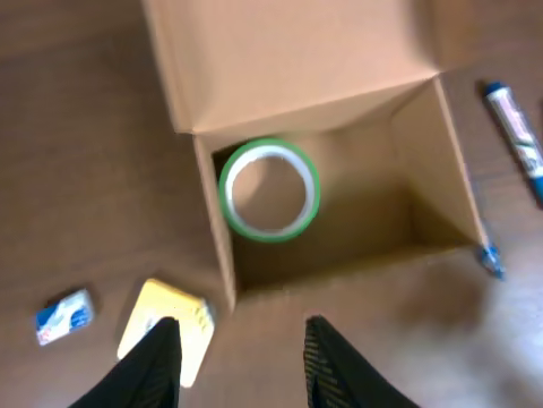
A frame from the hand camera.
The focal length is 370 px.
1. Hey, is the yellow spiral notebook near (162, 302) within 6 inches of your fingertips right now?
No
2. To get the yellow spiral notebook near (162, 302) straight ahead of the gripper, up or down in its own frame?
Down
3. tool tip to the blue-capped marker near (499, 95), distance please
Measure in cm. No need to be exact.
Approximately 39 centimeters
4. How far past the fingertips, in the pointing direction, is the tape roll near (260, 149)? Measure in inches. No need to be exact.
Approximately 10 inches
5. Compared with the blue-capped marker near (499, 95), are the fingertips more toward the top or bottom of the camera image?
Bottom
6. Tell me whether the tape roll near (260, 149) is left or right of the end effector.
Right
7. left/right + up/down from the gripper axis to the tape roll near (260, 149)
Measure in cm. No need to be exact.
Right 1 centimeter; down 3 centimeters
